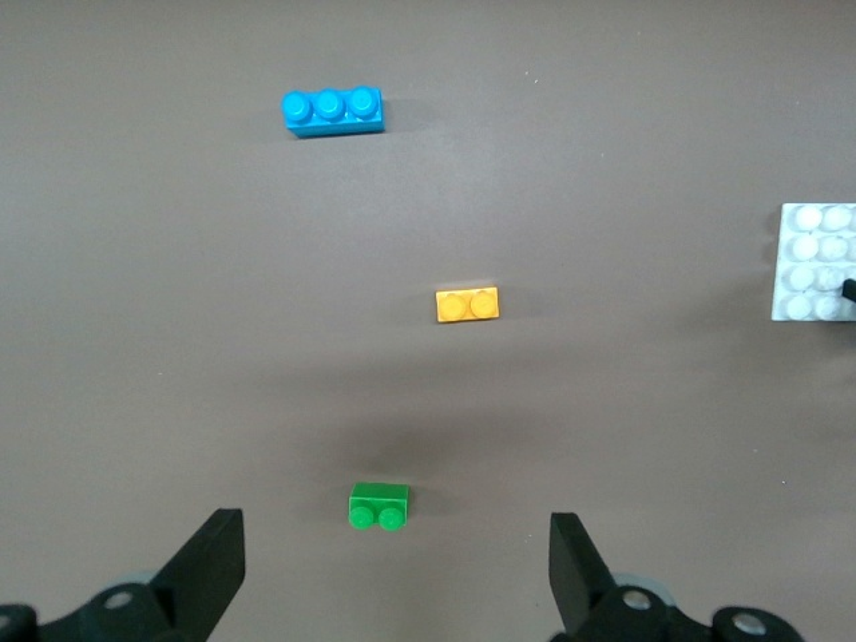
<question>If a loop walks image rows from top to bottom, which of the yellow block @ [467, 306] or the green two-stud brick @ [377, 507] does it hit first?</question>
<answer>The yellow block.</answer>
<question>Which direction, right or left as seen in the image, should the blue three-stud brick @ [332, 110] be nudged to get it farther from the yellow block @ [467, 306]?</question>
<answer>Left.</answer>
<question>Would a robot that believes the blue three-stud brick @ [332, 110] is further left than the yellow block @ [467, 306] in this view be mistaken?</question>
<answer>No.</answer>
